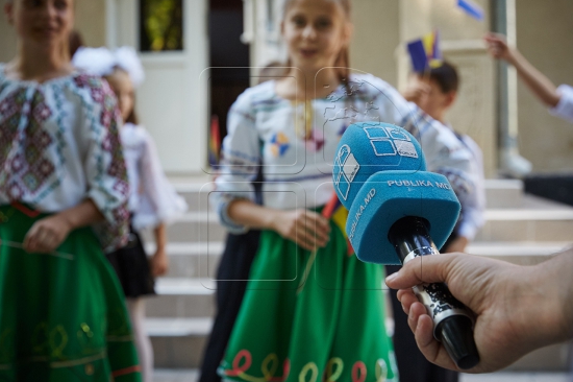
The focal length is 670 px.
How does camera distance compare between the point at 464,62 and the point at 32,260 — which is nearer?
the point at 32,260

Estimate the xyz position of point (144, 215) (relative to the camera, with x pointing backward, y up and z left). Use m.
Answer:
(-2.84, -0.10, 0.60)

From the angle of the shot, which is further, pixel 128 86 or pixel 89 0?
pixel 89 0

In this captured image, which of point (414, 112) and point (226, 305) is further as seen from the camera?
point (226, 305)

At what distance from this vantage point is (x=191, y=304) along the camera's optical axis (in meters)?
3.76

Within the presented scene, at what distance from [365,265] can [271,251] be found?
300 mm

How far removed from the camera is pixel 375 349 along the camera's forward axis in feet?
5.17

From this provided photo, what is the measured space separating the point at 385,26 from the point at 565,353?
3516mm

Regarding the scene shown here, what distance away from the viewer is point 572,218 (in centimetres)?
372

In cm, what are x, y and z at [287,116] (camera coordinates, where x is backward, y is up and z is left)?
(-119, 13, 0)

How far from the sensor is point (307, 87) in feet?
3.26

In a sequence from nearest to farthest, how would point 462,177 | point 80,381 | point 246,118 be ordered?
point 462,177 < point 246,118 < point 80,381

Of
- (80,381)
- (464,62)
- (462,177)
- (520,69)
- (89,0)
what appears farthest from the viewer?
(89,0)

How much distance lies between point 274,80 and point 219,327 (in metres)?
1.30

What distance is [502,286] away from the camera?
0.64 metres

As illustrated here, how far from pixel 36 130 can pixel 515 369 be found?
2.63 meters

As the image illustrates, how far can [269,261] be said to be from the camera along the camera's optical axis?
155 cm

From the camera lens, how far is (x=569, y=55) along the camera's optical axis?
5.64 meters

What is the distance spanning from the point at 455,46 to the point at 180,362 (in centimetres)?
275

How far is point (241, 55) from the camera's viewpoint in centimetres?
580

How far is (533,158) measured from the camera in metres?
5.73

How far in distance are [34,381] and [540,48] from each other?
5040 millimetres

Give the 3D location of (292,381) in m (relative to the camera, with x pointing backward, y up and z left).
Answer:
(-1.54, -0.44, -0.01)
